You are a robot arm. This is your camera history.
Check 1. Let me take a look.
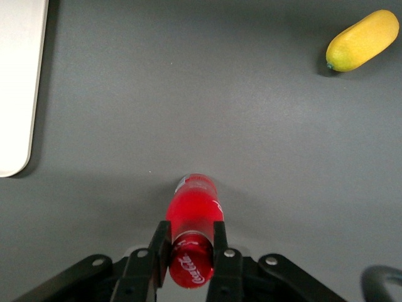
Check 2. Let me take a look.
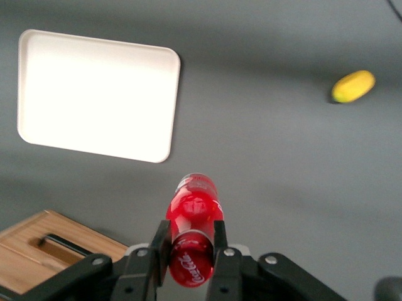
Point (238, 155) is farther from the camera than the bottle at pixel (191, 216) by 15.9 inches.
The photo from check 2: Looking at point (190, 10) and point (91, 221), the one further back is point (91, 221).
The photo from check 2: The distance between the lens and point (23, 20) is 22.0 inches.
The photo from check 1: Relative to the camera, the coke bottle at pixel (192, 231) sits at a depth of 5.8 inches.
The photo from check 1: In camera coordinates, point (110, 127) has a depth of 12.3 inches.
